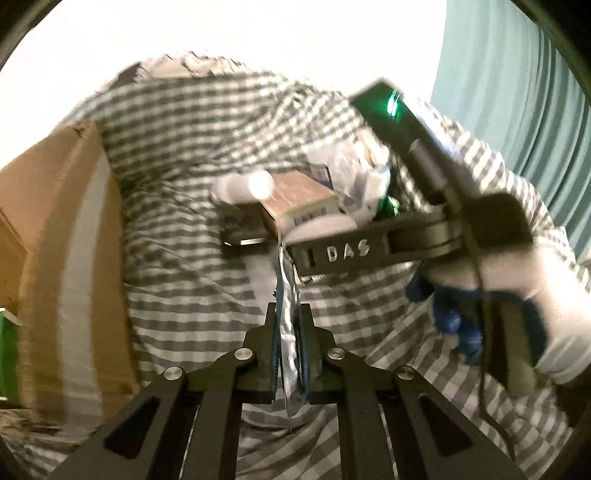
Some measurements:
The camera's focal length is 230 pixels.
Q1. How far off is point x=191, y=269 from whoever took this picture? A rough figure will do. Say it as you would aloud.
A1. Two hundred fourteen millimetres.

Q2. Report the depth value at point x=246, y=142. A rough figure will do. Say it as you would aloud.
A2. Two hundred seventy-four millimetres.

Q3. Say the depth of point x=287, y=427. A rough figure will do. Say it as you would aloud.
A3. One hundred twenty-eight millimetres.

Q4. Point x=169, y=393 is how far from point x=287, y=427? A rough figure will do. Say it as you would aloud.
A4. One hundred twenty millimetres.

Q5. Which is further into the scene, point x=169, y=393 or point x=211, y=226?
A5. Point x=211, y=226.

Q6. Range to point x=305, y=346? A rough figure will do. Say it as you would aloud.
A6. Eighty-one millimetres.

